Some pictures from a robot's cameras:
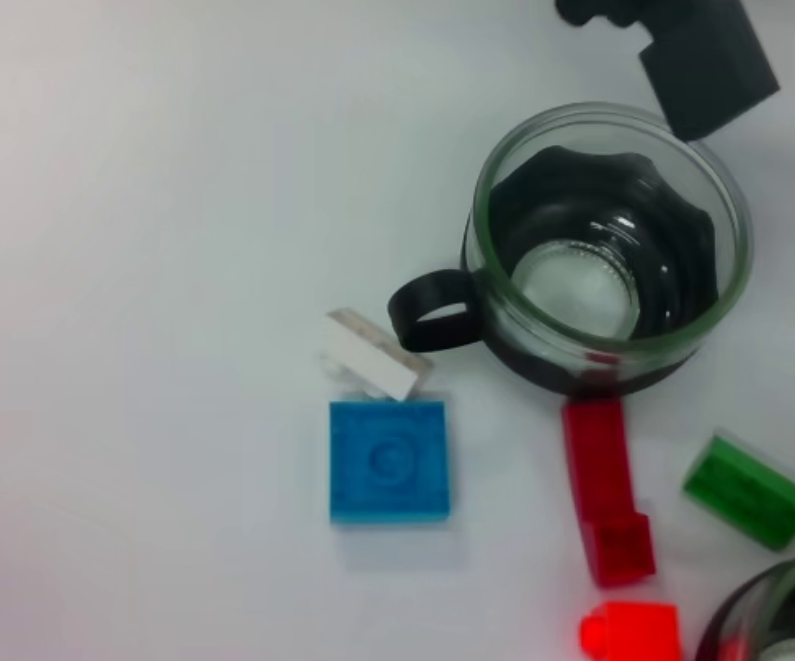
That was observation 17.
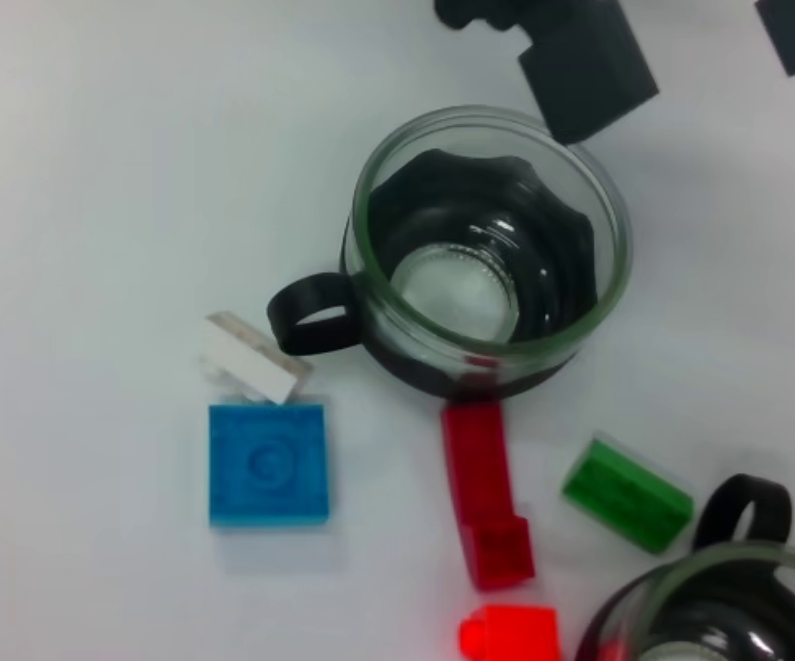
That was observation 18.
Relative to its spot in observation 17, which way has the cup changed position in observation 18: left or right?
Left.
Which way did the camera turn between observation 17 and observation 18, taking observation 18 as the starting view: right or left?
Left.
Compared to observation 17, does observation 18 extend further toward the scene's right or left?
Right.
